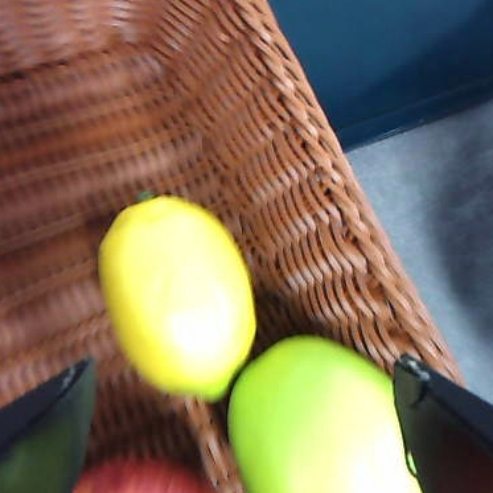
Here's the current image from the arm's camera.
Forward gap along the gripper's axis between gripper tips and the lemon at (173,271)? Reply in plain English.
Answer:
The gripper's remaining advance to be level with the lemon at (173,271) is 86 mm.
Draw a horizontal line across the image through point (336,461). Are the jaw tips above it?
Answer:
Yes.
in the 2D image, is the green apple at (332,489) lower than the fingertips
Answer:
Yes.
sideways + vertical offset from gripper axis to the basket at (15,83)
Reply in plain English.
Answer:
The alignment correction needed for the basket at (15,83) in the gripper frame is 105 mm left and 49 mm up.
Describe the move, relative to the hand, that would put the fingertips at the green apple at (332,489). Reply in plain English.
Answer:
The end effector reaches the green apple at (332,489) with its fingertips after moving 15 mm right, 6 mm down and 28 mm back.
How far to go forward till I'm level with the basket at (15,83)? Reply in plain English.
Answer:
The approach depth from the fingertips to the basket is about 170 mm.
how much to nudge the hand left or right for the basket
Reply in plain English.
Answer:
The TCP must translate sideways to align with the basket, by 105 mm left.
